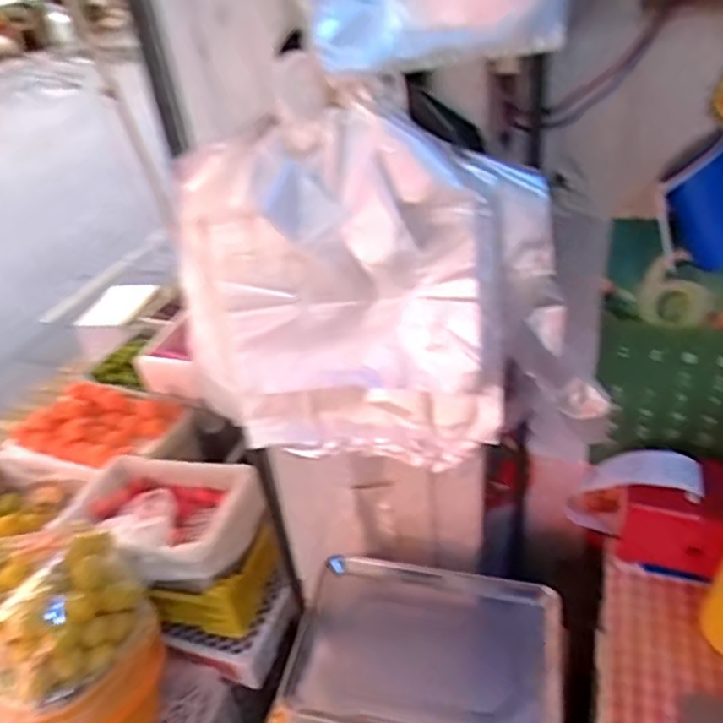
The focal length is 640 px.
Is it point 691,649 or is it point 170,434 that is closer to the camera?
point 691,649

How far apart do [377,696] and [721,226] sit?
0.829 metres

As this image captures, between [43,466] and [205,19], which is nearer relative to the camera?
[205,19]

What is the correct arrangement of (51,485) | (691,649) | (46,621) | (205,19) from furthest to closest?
(51,485) > (46,621) > (691,649) > (205,19)

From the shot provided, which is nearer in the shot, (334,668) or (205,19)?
(205,19)

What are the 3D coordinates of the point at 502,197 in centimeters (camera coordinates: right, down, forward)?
(13.4, -15.6, 61.0)

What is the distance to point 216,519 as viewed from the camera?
49.17 inches

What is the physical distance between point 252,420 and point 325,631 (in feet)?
1.493

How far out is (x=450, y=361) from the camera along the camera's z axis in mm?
662

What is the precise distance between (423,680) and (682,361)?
61.0cm

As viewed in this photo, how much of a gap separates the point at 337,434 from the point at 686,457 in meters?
0.453

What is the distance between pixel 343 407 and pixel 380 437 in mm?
59

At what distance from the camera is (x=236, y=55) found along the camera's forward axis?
0.620 metres

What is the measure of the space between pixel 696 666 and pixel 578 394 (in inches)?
14.32

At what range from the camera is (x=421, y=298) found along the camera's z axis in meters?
0.654

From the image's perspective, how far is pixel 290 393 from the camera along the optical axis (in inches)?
28.09

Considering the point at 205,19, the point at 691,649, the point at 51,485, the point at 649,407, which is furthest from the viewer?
the point at 51,485

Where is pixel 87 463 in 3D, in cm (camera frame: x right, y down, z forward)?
(-71.2, 26.4, 166.8)

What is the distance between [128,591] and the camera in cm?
114.2

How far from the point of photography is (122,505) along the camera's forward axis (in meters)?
1.422

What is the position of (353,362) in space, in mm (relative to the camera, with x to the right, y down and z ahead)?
(-9, 1, 691)

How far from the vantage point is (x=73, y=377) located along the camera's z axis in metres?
2.550

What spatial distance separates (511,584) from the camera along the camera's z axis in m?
0.884
